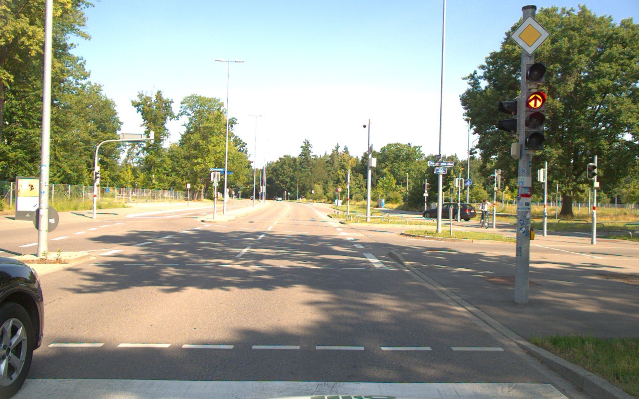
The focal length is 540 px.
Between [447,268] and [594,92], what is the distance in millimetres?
40433

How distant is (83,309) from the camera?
7190mm

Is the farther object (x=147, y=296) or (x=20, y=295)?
(x=147, y=296)

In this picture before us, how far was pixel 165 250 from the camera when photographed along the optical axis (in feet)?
49.6

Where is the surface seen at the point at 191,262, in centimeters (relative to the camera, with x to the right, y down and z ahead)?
(-304, 144, 1231)

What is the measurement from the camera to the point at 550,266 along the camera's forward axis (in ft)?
40.9

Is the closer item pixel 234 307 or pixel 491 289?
pixel 234 307

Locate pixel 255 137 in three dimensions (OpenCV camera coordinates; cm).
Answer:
(-955, -772, 7433)

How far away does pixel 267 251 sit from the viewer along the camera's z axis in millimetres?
15074

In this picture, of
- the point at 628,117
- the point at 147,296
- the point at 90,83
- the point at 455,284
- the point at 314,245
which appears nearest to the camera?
the point at 147,296

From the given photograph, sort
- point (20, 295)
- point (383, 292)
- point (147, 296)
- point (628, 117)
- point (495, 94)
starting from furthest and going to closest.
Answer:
point (495, 94) > point (628, 117) > point (383, 292) > point (147, 296) > point (20, 295)

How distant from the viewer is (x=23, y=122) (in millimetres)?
45303

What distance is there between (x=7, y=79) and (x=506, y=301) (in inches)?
1277

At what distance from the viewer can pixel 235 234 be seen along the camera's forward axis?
2179cm

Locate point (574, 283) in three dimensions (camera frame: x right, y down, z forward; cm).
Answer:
(455, 152, 979)

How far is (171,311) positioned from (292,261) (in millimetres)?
5848

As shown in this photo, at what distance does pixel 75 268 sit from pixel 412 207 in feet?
192

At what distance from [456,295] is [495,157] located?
45.4m

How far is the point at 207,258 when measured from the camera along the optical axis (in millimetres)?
13067

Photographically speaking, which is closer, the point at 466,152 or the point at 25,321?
the point at 25,321

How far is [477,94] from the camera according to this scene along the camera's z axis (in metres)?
55.4

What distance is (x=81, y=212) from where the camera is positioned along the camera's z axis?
42569 mm

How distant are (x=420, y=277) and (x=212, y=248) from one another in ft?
23.4
